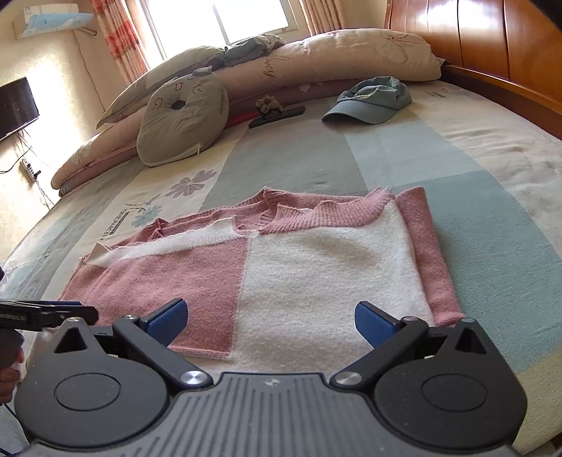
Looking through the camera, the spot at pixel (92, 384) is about 5 centimeters away.
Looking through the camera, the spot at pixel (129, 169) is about 83 centimeters away.
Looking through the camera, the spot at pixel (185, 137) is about 64 centimeters away.
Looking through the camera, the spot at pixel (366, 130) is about 45 centimeters away.
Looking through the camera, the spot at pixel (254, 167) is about 45 centimeters away.
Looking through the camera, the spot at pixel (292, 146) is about 48 centimeters away.
